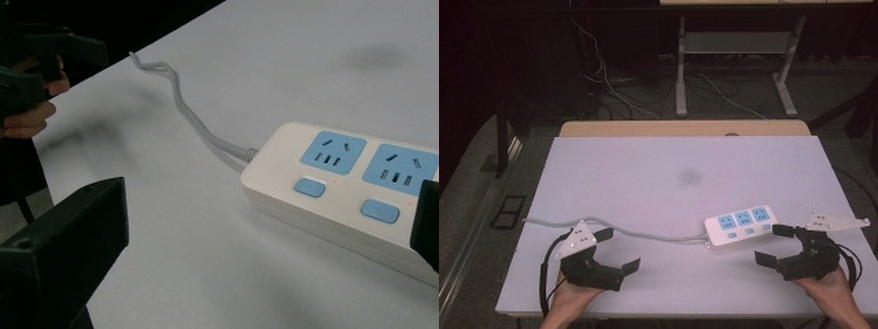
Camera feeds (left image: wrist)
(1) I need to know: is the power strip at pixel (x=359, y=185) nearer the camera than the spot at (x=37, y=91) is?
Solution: Yes
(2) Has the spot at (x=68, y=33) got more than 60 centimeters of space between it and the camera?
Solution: No
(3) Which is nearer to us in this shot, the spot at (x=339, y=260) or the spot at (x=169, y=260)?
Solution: spot at (x=339, y=260)
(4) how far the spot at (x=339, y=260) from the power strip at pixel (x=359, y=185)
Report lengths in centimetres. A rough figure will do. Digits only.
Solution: 5
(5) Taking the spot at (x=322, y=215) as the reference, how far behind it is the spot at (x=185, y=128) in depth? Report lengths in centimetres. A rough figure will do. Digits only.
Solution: 17
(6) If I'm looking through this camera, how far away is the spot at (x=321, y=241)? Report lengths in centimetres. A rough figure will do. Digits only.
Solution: 18
